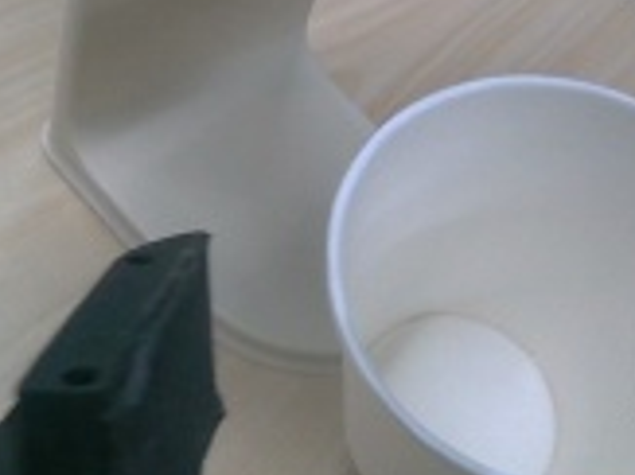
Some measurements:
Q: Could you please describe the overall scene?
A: An empty white cup sits on a light wood-grain surface, with a cream-coloured stand-like object next to it. A dark gripper part enters the view from the lower left. The image is somewhat blurry.
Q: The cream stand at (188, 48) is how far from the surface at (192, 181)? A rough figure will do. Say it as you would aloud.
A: Four centimetres
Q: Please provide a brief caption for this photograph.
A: White cup beside a cream stand
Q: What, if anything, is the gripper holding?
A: The gripper does not appear to be holding anything.
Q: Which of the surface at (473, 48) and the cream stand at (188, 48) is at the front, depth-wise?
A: The cream stand at (188, 48)
